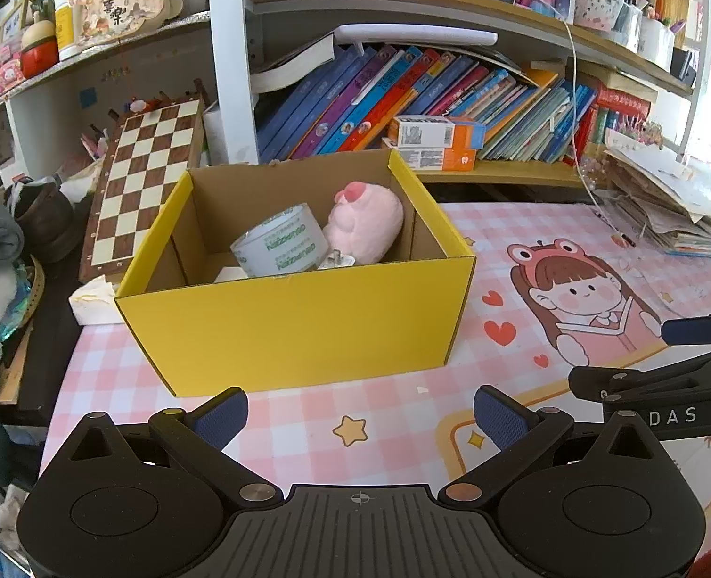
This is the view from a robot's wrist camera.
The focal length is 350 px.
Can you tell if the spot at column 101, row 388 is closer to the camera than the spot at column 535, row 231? yes
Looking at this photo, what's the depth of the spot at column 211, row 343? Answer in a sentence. Measured from the camera, the spot at column 211, row 343 is 23.0 centimetres away.
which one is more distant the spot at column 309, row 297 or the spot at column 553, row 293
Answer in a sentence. Between the spot at column 309, row 297 and the spot at column 553, row 293, the one lying at greater depth is the spot at column 553, row 293.
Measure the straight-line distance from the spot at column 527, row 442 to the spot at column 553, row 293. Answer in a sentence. The distance from the spot at column 527, row 442 to the spot at column 553, row 293 is 36.1 centimetres.
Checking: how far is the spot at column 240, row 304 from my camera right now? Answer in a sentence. The distance between the camera and the spot at column 240, row 304 comes out to 21.2 centimetres.
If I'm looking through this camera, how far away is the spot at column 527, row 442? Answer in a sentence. The camera depth at the spot at column 527, row 442 is 7.1 centimetres.
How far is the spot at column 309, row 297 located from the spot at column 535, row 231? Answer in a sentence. Measured in 3D, the distance from the spot at column 309, row 297 to the spot at column 535, row 231 is 40.6 centimetres.
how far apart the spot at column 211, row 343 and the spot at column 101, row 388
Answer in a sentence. The straight-line distance between the spot at column 211, row 343 and the spot at column 101, row 388 is 16.1 centimetres.
